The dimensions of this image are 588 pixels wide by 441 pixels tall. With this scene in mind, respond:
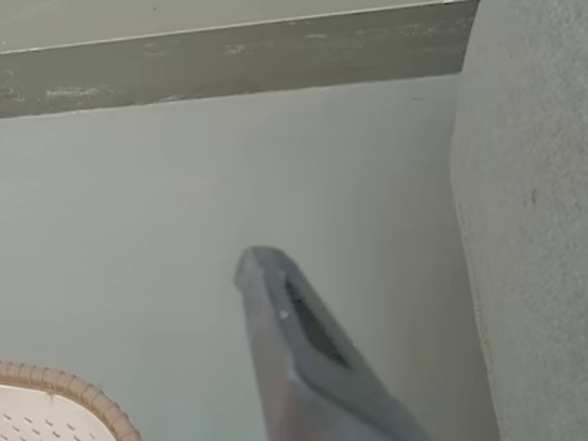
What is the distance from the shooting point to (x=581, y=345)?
0.28 m

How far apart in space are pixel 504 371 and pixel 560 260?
0.08m

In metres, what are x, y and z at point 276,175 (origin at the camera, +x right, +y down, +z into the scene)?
(-0.013, -0.035, 0.580)

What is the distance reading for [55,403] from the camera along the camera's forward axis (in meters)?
0.34

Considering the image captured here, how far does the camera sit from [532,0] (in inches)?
13.13

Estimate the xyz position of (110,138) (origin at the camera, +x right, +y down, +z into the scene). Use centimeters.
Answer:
(-15.0, -7.0, 60.3)

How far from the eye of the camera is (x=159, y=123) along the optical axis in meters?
0.61

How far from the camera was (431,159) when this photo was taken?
58.7 cm

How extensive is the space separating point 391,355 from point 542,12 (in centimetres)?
24.7

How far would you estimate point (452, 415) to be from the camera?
47.7cm

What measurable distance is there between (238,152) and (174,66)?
0.09 m

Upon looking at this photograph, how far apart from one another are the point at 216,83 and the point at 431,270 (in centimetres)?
22.5

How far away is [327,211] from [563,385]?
0.29 m

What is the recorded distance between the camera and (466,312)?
51.8cm

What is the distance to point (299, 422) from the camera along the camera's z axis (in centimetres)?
8.8

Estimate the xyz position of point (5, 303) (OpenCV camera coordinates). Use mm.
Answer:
(-211, 63, 515)

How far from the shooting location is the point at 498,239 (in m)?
0.36

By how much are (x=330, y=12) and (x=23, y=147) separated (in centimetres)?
27.1
